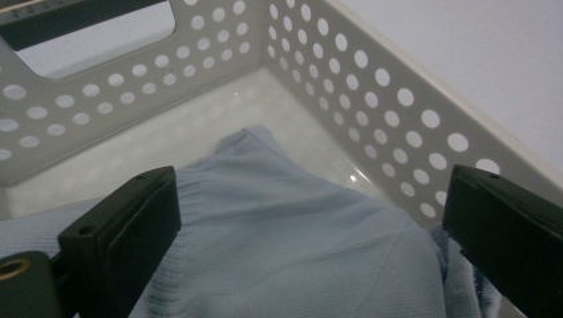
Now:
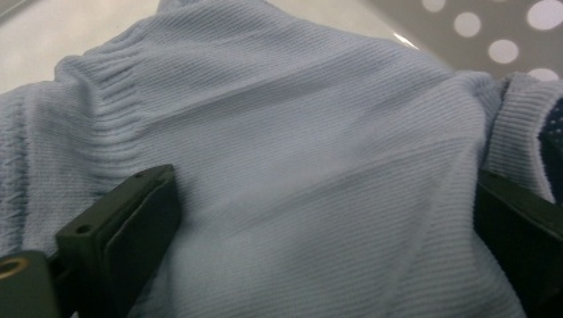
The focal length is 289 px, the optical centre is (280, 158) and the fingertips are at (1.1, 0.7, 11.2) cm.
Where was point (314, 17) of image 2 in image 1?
[316, 173]
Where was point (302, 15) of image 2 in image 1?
[309, 171]
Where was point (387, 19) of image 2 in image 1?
[370, 176]
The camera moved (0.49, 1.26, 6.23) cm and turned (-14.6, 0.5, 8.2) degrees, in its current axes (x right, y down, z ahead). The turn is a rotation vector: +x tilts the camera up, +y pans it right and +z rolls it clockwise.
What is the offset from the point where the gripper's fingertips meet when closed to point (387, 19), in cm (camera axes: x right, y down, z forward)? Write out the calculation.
In image 1: (370, 176)
Lens distortion: small
Without the rotation = (370, 176) rotated by (14.6, -0.5, -8.2) degrees = (366, 89)
Parallax in y = 89 − 19 = 70 px
Pixels from centre = 89 − 158 = -69 px
Depth = (focal length × move down − pixels from centre × move ahead) ÷ parallax = (289 × 1.26 − (-69) × 6.23) ÷ 70 = (364.14 − (-429.87)) ÷ 70 = 794.01 ÷ 70 = 11.3 cm
Right of the camera = (x − centre x) × depth ÷ focal length = (387 − 280) × 11.3 ÷ 289 = 4.2 cm
Down from the camera = (y − centre y) × depth ÷ focal length = (19 − 158) × 11.3 ÷ 289 = -5.4 cm
From the fingertips = (right, down, depth) − fingertips = (4.2, -5.4, 11.3) − (1.1, 0.7, 11.2) = (3.1, -6.1, 0.1) cm
Is that point where the fingertips would close? no
